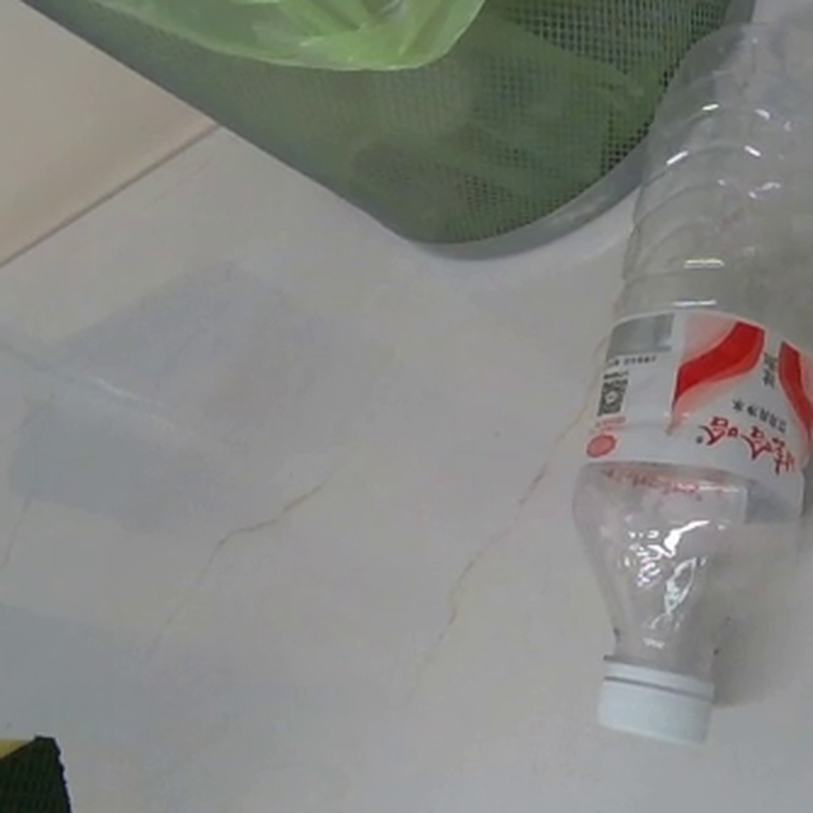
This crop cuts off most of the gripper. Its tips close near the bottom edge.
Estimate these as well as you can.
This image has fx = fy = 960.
(1) the red-and-white label less than 30cm from the end effector fingertips
A. No
B. Yes
Solution: B. Yes
(2) From the tips of the fingers, how far is it to the white cap?
A. 8cm
B. 18cm
C. 4cm
Solution: B. 18cm
